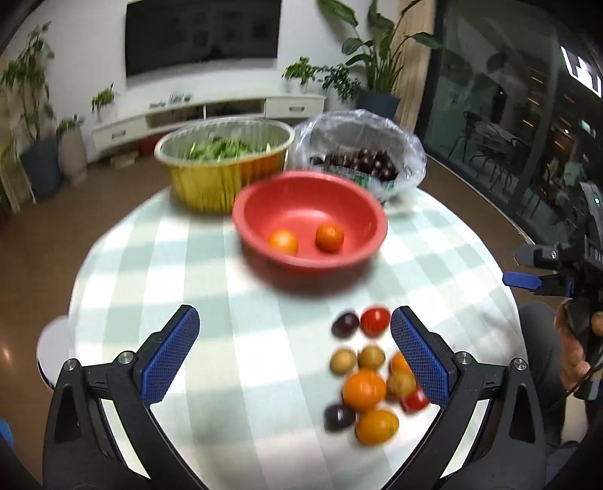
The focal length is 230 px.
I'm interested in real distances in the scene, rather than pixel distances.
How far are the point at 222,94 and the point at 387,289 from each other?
2.063m

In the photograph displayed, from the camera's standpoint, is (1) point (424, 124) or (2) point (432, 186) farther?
(1) point (424, 124)

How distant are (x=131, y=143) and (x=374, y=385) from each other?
2.274m

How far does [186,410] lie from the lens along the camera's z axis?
0.155m

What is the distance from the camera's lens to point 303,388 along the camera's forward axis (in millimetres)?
187

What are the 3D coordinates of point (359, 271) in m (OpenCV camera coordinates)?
(0.086, 0.039, 0.298)

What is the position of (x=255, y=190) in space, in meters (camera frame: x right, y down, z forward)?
(-0.055, -0.073, 0.322)

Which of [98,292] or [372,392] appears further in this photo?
[98,292]

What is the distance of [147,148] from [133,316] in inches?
77.83

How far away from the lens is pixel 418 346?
0.075 m

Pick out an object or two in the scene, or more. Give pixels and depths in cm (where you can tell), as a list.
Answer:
- desk (211,264): 28.8 cm
- clear plastic bag (409,147)
- gold foil pan (211,185): 32.2 cm
- red bowl (264,204): 34.0 cm

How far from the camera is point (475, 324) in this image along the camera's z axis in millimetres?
236

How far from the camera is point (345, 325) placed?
22.0 cm

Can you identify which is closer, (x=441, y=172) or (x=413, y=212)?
(x=413, y=212)

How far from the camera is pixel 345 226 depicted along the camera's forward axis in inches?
13.82

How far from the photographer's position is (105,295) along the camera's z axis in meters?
0.227

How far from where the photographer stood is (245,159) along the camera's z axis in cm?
29.2

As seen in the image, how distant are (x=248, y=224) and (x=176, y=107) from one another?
1736mm
